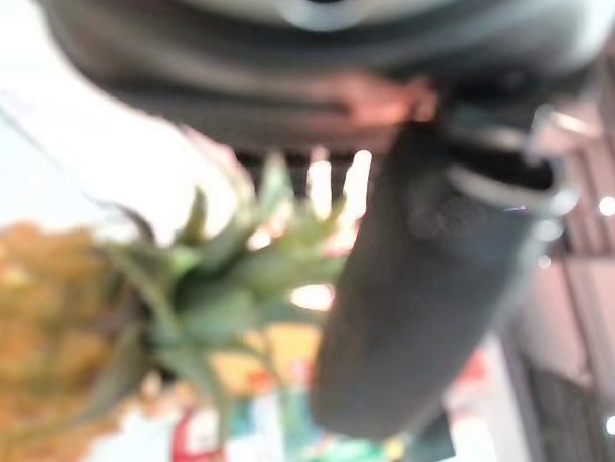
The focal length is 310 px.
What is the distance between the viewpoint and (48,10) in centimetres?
4.4

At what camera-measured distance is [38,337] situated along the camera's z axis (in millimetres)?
89

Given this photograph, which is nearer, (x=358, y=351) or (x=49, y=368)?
(x=358, y=351)

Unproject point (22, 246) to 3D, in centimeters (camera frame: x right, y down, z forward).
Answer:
(-8.4, 0.5, 9.4)

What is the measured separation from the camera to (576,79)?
0.159 feet

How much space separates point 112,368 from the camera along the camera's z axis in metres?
0.095

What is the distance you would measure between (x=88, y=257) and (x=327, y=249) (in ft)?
0.261

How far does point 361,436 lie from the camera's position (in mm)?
78

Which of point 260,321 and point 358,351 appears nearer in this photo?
point 358,351

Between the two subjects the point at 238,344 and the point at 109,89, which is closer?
the point at 109,89

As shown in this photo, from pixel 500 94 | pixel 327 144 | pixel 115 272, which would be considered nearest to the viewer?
pixel 500 94

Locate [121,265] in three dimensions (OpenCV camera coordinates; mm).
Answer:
(-56, 11, 96)

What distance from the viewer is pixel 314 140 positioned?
0.069 m

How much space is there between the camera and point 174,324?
9.9 centimetres

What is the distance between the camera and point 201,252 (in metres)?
0.109

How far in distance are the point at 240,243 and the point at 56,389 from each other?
2.64 inches

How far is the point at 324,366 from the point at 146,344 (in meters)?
0.063

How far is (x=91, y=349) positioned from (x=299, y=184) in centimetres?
8.3

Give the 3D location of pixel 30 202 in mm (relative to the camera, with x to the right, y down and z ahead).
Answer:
(-182, -19, 212)

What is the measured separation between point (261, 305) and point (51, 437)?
0.070 meters

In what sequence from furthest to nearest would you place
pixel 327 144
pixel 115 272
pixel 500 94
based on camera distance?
pixel 115 272
pixel 327 144
pixel 500 94

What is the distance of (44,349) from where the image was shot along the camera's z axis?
90 millimetres
